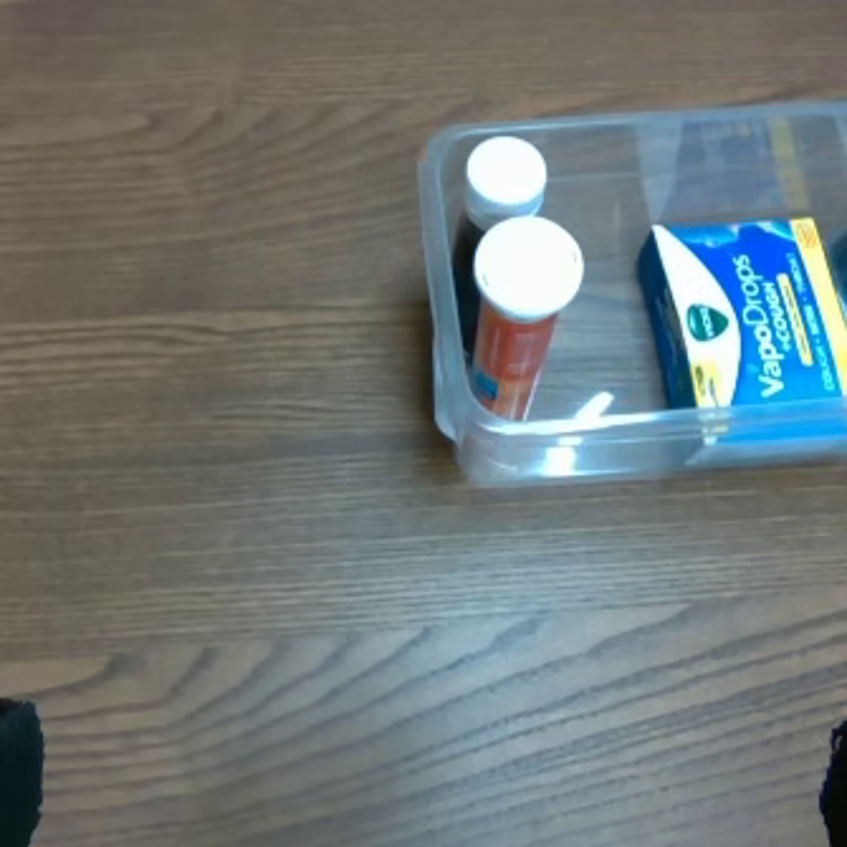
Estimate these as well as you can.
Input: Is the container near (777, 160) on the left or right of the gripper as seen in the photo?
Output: Right
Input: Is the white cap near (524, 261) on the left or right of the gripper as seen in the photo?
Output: Right
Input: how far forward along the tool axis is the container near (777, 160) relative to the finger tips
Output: Around 12.2 in
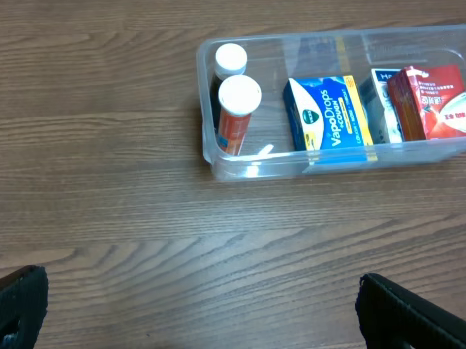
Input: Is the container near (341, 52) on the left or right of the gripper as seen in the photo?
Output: Right
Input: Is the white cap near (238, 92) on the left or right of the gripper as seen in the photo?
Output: Right
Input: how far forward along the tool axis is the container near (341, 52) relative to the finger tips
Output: Around 12.2 in
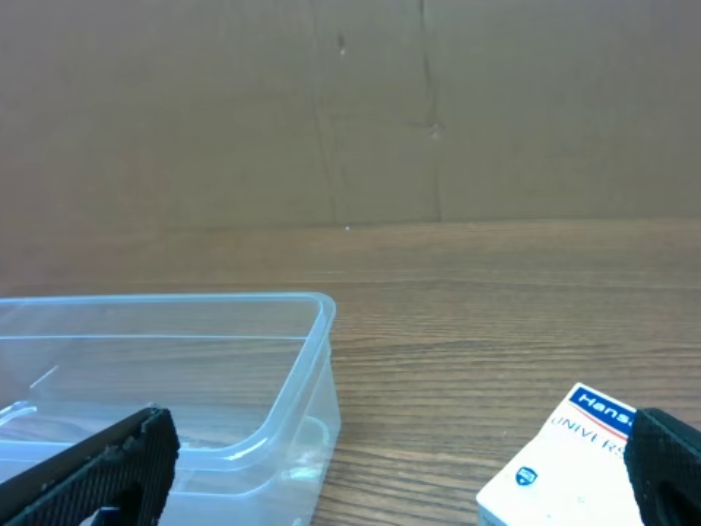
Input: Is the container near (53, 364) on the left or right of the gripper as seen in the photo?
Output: Left
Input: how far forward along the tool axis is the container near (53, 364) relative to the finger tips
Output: Around 9.3 in
